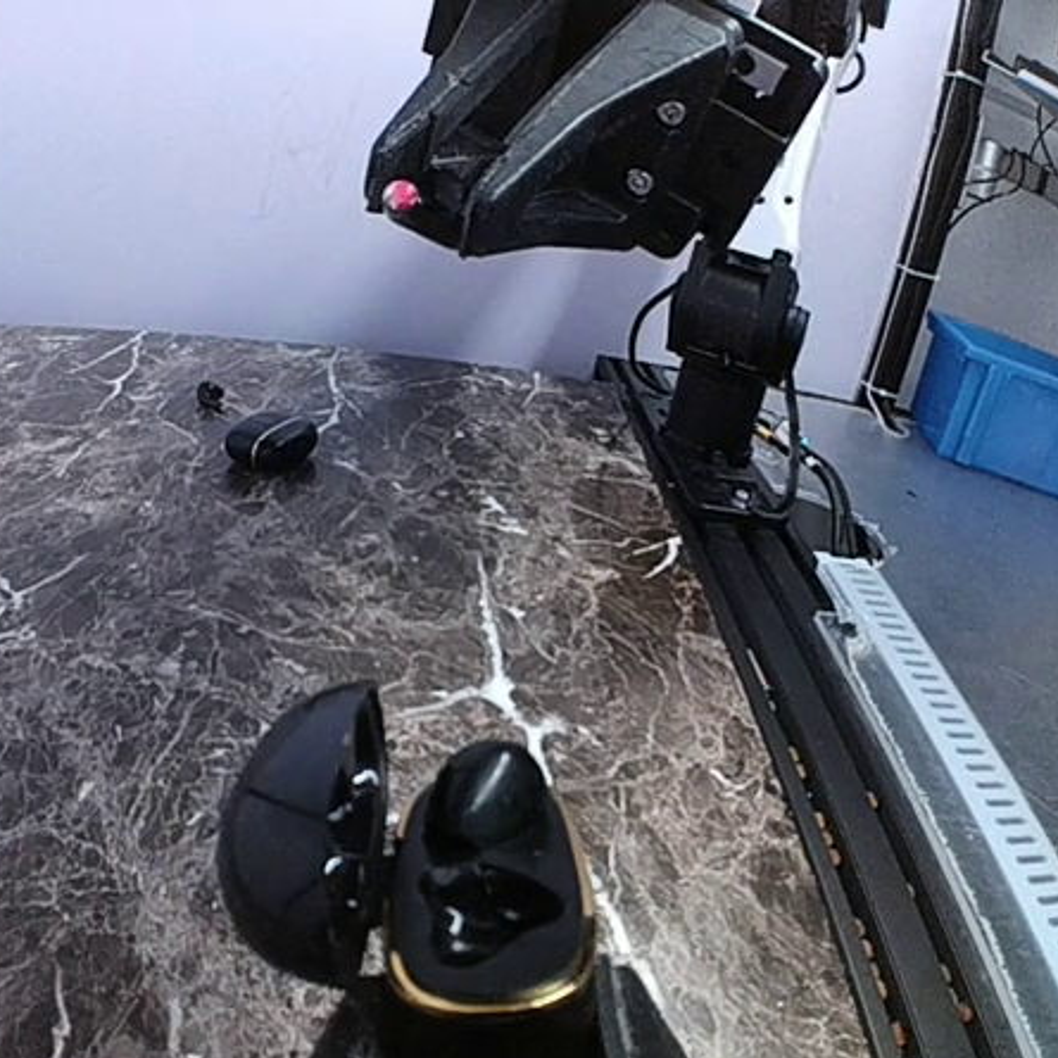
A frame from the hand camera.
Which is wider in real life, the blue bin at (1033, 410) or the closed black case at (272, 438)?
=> blue bin
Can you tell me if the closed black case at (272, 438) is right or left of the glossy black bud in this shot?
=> left
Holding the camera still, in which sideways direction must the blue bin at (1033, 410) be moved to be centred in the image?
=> left
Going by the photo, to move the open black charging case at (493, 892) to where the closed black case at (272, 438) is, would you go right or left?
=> left
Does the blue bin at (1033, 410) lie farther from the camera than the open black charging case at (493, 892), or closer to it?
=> farther
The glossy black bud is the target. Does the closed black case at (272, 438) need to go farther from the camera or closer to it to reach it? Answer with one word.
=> closer
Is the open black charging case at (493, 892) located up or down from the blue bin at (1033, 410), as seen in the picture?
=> down
